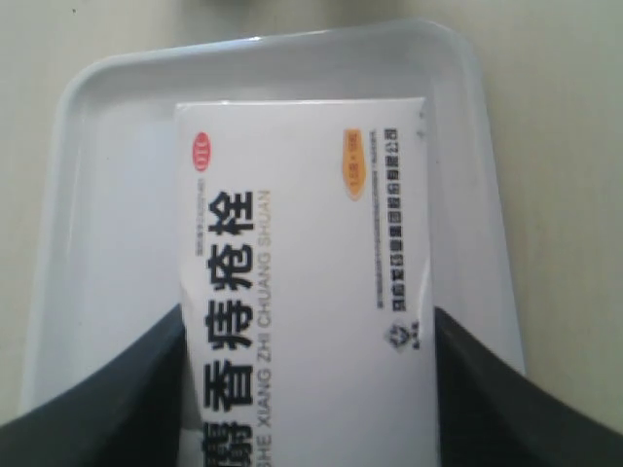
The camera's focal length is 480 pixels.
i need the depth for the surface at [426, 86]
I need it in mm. 203 mm.
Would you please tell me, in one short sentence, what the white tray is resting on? The white tray is on a pale, beige surface.
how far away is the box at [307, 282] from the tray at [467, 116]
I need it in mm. 130 mm.
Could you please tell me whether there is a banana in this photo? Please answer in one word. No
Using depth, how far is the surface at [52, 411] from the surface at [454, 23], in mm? 204 mm.
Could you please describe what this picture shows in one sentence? A white medicine box with Chinese writing and a red OTC mark is seen between two dark gripper fingers, above a white tray on a pale surface.
